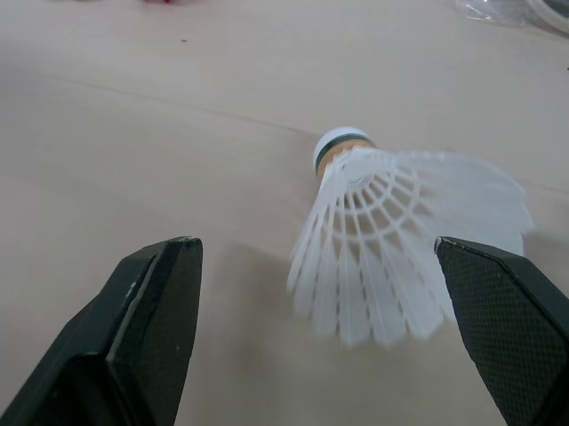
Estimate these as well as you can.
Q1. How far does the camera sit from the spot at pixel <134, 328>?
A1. 0.058 meters

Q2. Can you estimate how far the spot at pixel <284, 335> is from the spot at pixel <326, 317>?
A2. 0.016 meters

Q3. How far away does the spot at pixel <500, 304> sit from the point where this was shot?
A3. 0.071 meters

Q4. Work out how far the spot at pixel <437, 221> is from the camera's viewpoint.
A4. 0.138 meters

